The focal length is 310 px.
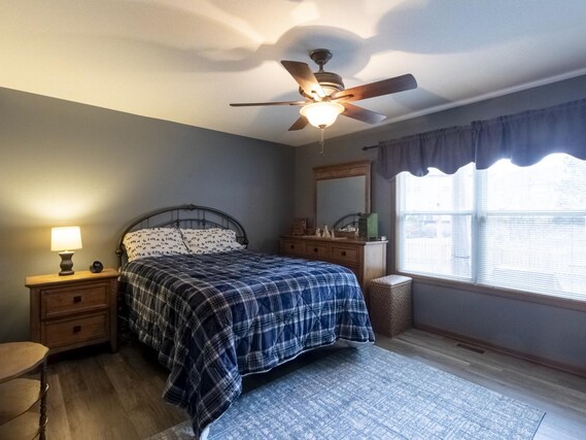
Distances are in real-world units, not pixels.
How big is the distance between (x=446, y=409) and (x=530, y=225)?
71.6 inches

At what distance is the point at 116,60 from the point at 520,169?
3.54 metres

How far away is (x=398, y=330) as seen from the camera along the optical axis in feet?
11.2

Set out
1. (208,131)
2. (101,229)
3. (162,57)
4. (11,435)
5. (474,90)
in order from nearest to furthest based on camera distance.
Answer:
(11,435) < (162,57) < (474,90) < (101,229) < (208,131)

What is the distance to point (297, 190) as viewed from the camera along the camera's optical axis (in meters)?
5.25

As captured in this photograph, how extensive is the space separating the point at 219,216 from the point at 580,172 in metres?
3.91

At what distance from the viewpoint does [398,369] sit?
102 inches

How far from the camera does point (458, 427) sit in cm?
187

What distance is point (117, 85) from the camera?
2.89 meters

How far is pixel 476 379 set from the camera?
243 cm

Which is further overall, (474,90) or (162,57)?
(474,90)

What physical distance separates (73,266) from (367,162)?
3.55 m

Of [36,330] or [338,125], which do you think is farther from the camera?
[338,125]

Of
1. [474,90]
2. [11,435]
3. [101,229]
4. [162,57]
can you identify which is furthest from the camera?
[101,229]

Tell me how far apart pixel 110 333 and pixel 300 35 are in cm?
299

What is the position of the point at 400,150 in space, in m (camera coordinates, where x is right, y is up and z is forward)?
(1.27, 0.81, 3.66)

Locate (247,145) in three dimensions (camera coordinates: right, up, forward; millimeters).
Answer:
(-660, 1096, 4681)

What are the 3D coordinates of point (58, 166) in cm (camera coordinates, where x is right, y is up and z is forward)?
(-234, 54, 325)

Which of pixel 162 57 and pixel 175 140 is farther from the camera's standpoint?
pixel 175 140

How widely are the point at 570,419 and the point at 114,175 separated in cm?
446

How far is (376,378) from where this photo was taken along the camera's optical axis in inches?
96.1

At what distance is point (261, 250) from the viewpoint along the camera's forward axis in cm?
484

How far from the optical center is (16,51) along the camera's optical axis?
7.65 feet
